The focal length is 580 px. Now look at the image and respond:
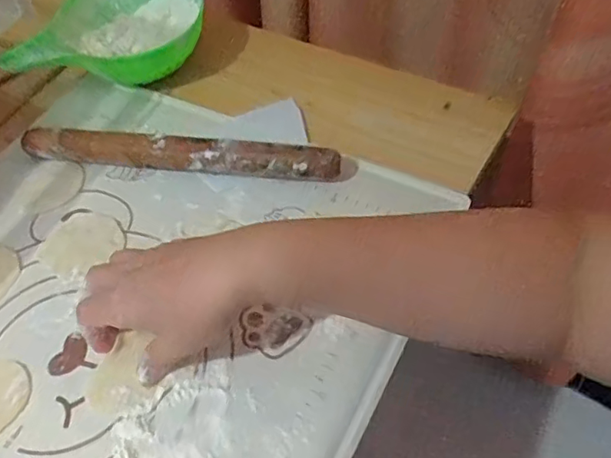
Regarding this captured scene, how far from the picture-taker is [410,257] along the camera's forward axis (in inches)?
13.46

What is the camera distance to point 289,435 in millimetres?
360

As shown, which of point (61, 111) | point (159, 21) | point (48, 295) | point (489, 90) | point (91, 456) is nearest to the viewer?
point (91, 456)

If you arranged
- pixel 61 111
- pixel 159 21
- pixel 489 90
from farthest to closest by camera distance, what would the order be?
pixel 489 90 > pixel 159 21 > pixel 61 111

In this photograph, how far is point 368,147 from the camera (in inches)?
20.24

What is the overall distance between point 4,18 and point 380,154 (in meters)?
0.323

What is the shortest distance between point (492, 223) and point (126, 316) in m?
0.222

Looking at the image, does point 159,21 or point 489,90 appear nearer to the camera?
point 159,21

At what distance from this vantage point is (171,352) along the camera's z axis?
34.4cm

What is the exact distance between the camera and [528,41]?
73.6cm

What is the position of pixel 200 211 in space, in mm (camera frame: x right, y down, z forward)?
(-85, -14, 463)

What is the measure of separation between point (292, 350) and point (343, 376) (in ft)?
0.125

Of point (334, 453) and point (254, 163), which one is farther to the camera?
point (254, 163)

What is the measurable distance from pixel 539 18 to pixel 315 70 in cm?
31.0

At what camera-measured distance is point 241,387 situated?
378 millimetres

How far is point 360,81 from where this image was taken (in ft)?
1.825

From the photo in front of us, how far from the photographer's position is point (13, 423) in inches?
14.54

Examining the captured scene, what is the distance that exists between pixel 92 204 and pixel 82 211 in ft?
0.035

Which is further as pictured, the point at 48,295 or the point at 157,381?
the point at 48,295

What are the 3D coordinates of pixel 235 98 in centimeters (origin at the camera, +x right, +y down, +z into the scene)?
(-7.0, -12.9, 57.1)

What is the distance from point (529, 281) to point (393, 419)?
0.548 metres

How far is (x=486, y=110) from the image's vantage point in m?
0.530

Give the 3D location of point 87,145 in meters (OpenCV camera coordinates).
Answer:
(-0.190, -0.072, 0.492)
